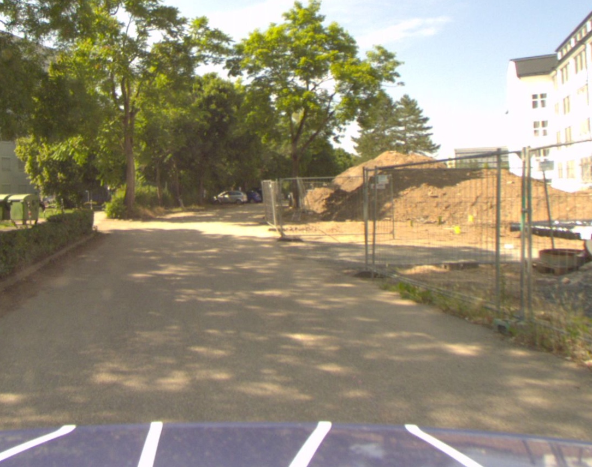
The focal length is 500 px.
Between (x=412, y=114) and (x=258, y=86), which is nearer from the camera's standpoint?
(x=258, y=86)

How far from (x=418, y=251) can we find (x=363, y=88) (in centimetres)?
1159

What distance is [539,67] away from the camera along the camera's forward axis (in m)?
80.1

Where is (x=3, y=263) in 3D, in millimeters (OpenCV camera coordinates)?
(-4851, 569, 7466)

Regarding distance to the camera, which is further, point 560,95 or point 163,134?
point 560,95

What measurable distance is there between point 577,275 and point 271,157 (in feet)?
213

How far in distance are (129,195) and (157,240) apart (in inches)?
393

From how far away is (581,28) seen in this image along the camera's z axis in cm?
6535

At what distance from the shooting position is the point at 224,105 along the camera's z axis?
37341mm

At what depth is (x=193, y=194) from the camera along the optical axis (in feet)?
161

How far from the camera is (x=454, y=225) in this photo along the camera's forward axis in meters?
22.3

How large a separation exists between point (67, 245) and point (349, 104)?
16173 millimetres

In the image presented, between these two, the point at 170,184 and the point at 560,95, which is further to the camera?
the point at 560,95

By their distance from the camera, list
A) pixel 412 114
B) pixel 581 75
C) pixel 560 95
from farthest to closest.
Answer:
pixel 412 114
pixel 560 95
pixel 581 75

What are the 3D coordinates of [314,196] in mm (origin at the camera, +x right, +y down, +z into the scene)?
(838, -2420, 32970)

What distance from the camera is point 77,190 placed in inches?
1495

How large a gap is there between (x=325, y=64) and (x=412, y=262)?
53.6 ft

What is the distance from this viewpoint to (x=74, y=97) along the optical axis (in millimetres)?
11250

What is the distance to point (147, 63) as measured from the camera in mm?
22863

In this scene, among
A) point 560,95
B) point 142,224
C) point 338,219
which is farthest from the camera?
point 560,95

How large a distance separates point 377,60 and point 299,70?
3938 millimetres

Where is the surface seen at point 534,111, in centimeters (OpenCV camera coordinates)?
(3185, -1776, 8047)

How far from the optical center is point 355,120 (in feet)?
90.4
